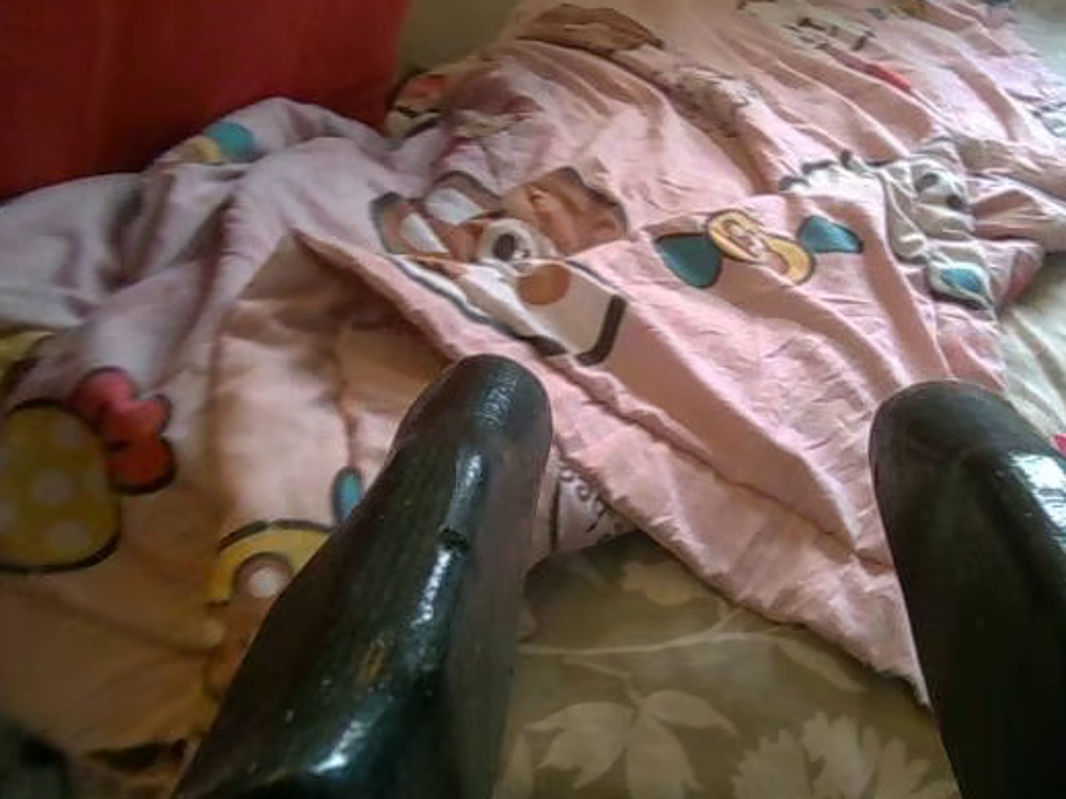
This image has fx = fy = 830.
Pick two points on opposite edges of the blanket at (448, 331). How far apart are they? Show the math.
True span ≈ 61.9 cm
Edges: (32, 364), (1023, 286)
Span in the image = √((1023 − 32)² + (364 − 286)²) = 994 px
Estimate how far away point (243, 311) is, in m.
0.36
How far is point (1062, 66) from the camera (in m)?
1.15
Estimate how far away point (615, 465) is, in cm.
39.3
